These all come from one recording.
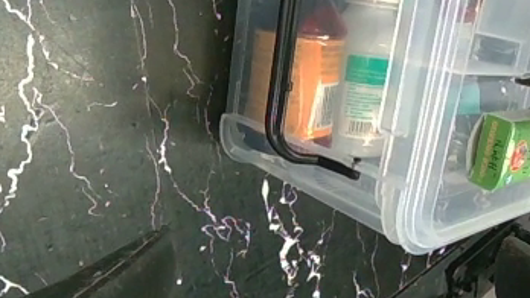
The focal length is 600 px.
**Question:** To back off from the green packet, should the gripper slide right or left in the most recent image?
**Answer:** left

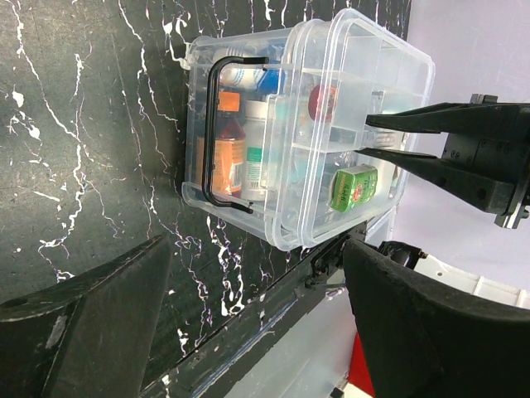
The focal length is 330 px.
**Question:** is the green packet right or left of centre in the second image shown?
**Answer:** right

